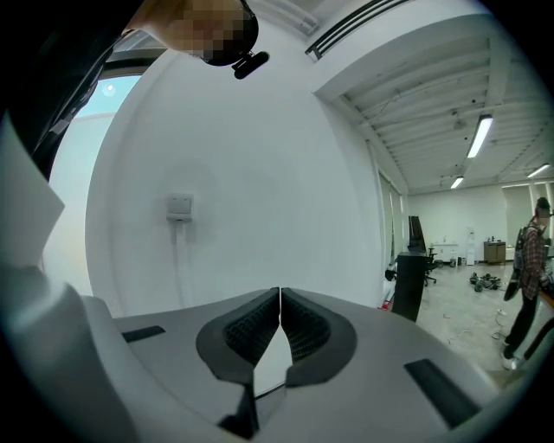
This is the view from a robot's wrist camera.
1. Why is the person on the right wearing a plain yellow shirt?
It isn't plain yellow; it's a dark plaid shirt.
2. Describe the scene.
A wide-angle view from a gripper with black jaws shows a white wall with a small white box mounted on it. To the right is a large room with a white ceiling, long lights, an office chair and some items on the floor. A person in a dark cap and plaid shirt stands at the far right, and part of another person is visible at the top left.
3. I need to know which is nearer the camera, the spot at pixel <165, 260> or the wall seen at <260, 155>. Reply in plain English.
the spot at pixel <165, 260>
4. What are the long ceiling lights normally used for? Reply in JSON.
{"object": "ceiling lights", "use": "lighting the room"}
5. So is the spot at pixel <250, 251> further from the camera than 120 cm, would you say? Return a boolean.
False
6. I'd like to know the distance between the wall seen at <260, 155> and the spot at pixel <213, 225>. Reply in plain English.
approx 38.4 cm
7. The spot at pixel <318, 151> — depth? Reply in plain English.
81.7 cm, roughly.
